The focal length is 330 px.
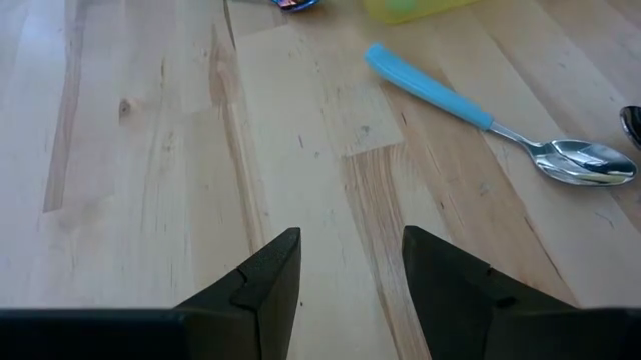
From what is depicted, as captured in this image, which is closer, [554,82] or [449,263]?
[449,263]

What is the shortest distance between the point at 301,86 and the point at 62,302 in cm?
18.2

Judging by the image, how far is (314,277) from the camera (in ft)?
0.53

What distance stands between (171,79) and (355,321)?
0.20 metres

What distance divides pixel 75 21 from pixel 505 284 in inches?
14.25

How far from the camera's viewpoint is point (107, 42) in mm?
258

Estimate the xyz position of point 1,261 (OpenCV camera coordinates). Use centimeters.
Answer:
(-17.8, 4.3, 17.8)

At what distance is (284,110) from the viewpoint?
8.27 inches

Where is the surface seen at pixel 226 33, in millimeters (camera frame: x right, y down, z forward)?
(-75, -116, 250)

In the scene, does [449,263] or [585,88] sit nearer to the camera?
[449,263]

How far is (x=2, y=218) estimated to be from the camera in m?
0.19

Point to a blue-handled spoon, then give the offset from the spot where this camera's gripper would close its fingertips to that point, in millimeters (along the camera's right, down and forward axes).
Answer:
(478, 112), offset (80, -60, 78)

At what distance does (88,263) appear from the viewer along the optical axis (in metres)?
0.17

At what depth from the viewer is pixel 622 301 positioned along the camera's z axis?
14.4cm

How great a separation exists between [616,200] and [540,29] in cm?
13.1

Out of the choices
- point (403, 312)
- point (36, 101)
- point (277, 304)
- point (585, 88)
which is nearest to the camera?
point (277, 304)

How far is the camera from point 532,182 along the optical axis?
0.17 meters

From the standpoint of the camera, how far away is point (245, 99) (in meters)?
0.22
